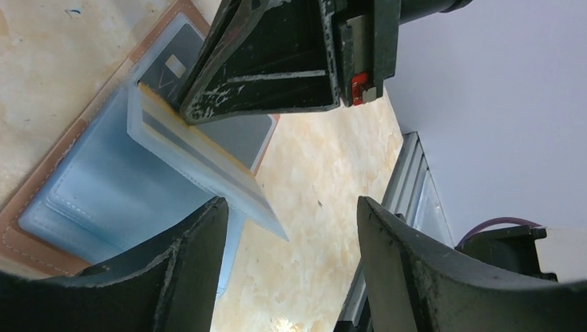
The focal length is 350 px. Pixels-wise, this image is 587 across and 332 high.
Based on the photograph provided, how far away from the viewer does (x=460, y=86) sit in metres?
0.54

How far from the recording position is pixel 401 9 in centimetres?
13.5

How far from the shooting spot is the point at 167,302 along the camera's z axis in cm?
7.7

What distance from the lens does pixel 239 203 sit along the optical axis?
0.516ft

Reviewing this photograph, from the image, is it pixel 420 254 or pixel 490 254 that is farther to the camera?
pixel 490 254

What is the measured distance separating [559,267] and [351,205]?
0.568 ft

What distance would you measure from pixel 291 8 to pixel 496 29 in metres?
0.47

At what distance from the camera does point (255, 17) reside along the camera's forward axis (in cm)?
12.7

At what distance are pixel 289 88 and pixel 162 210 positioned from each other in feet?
0.28

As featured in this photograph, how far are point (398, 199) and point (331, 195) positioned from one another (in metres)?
0.18

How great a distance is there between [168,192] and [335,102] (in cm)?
9.2

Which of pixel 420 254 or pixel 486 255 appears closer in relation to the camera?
pixel 420 254

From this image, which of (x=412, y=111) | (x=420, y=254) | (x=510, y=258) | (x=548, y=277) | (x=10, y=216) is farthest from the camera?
(x=412, y=111)

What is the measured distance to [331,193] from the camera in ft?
1.05

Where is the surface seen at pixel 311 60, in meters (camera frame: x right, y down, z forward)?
(0.008, -0.048, 0.157)

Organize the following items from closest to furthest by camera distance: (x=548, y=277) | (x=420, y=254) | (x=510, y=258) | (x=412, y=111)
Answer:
1. (x=420, y=254)
2. (x=548, y=277)
3. (x=510, y=258)
4. (x=412, y=111)

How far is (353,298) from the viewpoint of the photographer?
1.054 ft

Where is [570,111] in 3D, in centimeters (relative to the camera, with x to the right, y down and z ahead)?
(40.2, -7.9, 49.7)

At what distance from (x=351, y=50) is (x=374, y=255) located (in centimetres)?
8.1

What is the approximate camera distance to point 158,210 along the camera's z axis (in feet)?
0.53

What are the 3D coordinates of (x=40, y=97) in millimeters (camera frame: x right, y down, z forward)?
(-101, -27, 135)

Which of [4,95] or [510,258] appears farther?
[510,258]

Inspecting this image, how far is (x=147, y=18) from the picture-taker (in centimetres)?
18.3
